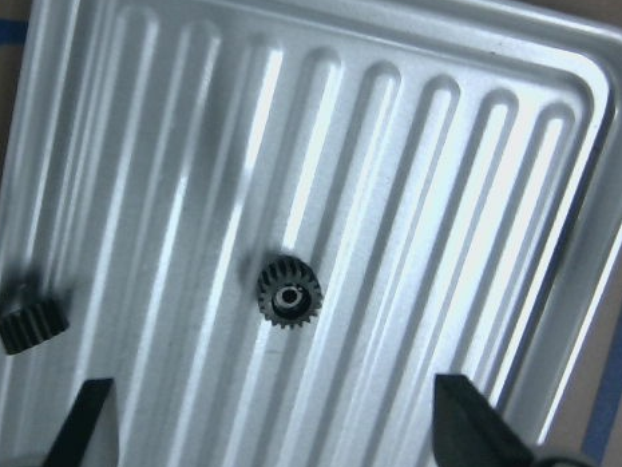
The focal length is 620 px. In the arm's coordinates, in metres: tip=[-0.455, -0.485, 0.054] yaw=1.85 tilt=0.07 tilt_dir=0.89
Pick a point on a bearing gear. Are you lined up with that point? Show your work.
Bearing gear: at (290, 292)
Spot straight below the gripper: (252, 309)
Offset right in the image: about 0.013 m
Offset up in the image: about 0.009 m
Image right, in the arm's axes = (cos(yaw), sin(yaw)) = (cos(1.85), sin(1.85)) = (-0.276, 0.961)
Image up, in the arm's axes = (-sin(yaw), cos(yaw)) = (-0.961, -0.276)
Move = offset right * image right + offset up * image up = 0.013 * (-0.276, 0.961) + 0.009 * (-0.961, -0.276) = (-0.012, 0.010) m
Goal = tip + move = (-0.455, -0.485) + (-0.012, 0.010) = (-0.467, -0.475) m
Distance to move = sqrt((-0.012)^2 + 0.010^2) = 0.016 m
Lined up (within 0.02 m)? 0.016 < 0.02, so yes
